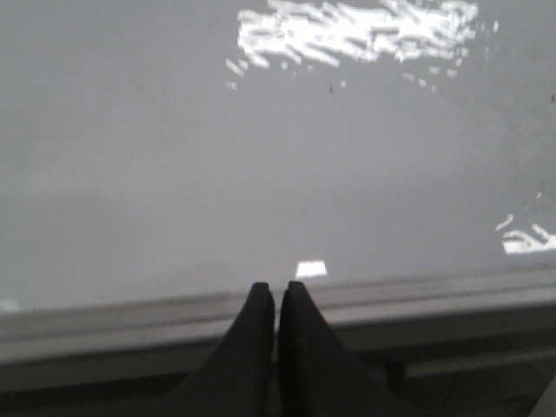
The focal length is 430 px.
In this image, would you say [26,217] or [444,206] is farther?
[444,206]

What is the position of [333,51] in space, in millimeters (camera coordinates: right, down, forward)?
(26, -66, 203)

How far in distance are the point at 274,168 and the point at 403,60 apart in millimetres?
84

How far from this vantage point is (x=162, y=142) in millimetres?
185

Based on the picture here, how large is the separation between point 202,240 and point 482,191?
132 mm

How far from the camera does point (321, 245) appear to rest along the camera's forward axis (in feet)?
0.618

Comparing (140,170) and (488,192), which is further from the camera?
(488,192)

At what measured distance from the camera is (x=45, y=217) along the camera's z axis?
174 millimetres

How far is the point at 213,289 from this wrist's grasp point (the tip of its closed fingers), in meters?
0.068

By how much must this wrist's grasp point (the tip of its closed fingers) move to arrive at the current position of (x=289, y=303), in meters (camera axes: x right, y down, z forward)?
(0.003, -0.007, -0.018)

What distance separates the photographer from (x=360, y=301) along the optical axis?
181mm

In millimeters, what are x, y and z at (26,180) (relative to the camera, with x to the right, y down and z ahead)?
(-102, -4, 175)

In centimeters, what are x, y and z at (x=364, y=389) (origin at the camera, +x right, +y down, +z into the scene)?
(1.4, 3.1, 6.8)

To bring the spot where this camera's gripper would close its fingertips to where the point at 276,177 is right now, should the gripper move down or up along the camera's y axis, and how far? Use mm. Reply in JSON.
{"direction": "up", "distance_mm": 39}

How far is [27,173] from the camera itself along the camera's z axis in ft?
0.574

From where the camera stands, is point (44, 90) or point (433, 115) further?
point (433, 115)

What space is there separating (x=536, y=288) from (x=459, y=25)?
131mm

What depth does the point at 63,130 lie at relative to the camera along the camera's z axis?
0.179 metres

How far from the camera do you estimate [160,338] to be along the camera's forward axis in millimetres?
165

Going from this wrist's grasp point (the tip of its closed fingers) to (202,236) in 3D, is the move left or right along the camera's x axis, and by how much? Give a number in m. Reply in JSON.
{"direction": "left", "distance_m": 0.032}

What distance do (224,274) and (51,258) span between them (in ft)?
0.225

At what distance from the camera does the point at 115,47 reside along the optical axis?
0.187m

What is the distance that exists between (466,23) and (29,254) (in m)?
0.226

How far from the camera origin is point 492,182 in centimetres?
20.5

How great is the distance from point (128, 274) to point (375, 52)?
150 millimetres
